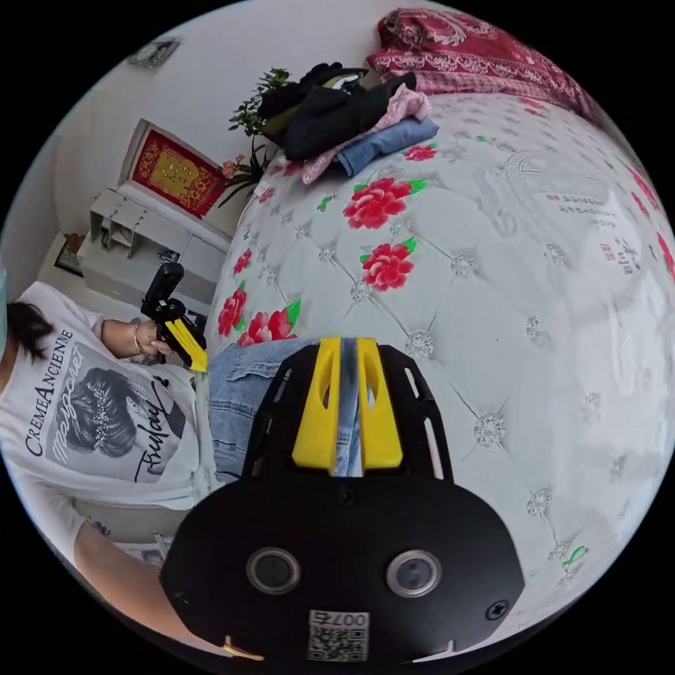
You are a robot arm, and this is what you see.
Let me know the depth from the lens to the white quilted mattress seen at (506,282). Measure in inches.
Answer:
6.1 inches
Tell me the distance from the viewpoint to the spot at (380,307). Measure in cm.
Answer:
22.5 centimeters
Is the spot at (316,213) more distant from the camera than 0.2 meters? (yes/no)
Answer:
yes
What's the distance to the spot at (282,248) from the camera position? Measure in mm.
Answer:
371 millimeters
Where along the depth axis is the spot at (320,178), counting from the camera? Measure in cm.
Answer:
38.5 centimeters
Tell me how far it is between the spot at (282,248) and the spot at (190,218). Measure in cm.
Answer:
202.2 centimeters
